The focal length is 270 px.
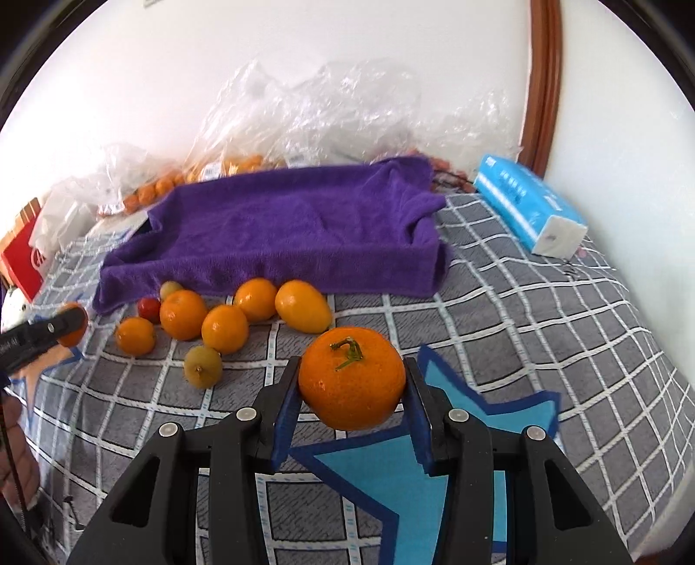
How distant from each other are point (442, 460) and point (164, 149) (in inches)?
26.02

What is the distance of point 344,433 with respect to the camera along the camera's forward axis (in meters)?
0.131

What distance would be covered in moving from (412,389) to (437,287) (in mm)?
134

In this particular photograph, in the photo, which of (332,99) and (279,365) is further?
(332,99)

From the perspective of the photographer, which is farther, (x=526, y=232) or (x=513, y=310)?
(x=526, y=232)

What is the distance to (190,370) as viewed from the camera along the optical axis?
138mm

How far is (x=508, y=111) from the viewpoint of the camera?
32.6 centimetres

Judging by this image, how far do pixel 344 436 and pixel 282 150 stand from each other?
1.265ft

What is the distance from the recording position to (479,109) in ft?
1.118

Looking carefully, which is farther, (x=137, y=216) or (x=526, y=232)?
(x=137, y=216)

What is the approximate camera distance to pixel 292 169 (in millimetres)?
331

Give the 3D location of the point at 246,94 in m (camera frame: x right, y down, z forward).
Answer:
(-0.175, -0.333, 0.324)

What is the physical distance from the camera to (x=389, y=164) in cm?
32.7

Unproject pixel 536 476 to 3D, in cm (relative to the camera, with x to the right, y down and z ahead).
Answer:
(4.8, 4.7, 4.5)

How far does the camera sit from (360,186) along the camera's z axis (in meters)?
0.334

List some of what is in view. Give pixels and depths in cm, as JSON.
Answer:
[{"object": "blue tissue pack", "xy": [528, 204], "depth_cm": 23.6}, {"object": "oval yellow-orange fruit", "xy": [303, 305], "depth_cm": 17.2}]

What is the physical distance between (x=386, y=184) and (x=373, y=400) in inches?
11.46

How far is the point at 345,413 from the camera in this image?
90mm
